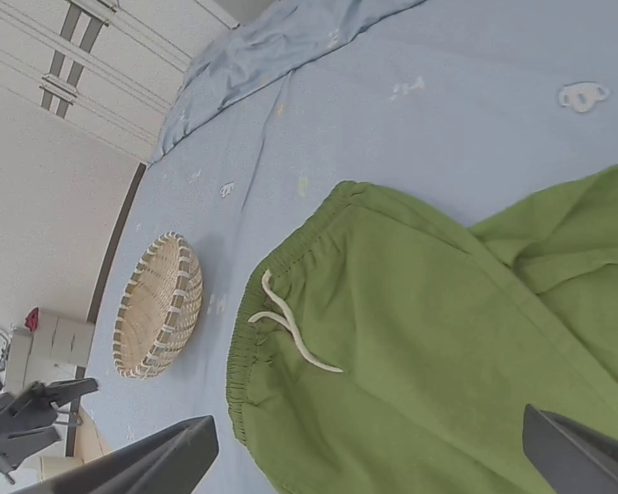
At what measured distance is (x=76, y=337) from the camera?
104.13 inches

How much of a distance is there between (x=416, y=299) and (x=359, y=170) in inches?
8.10

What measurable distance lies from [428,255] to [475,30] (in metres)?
0.335

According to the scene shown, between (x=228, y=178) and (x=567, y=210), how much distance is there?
1.999 ft

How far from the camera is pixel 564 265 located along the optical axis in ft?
0.651

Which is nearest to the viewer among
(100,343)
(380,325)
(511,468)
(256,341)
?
(511,468)

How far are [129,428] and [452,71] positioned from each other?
2.976 feet

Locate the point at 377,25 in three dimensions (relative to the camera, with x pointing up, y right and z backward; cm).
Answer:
(40.3, 11.1, -52.4)

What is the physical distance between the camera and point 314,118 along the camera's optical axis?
0.533m

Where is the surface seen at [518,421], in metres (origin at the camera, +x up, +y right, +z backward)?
(-0.127, 0.147, -0.190)

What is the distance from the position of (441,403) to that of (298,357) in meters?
0.172

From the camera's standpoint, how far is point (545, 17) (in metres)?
0.288

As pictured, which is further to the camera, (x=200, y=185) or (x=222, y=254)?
(x=200, y=185)

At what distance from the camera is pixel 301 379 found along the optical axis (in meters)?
0.342

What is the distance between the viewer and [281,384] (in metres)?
0.346

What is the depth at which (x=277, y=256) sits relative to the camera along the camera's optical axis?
0.387 metres

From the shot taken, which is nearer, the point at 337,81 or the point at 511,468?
the point at 511,468

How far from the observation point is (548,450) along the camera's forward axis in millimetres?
62

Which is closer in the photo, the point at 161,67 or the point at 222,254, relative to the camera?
the point at 222,254

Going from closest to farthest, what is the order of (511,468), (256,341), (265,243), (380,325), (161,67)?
(511,468)
(380,325)
(256,341)
(265,243)
(161,67)

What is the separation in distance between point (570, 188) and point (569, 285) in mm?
73

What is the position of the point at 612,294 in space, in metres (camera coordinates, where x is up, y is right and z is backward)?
(-0.032, 0.209, -0.169)

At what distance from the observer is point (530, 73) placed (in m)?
0.283
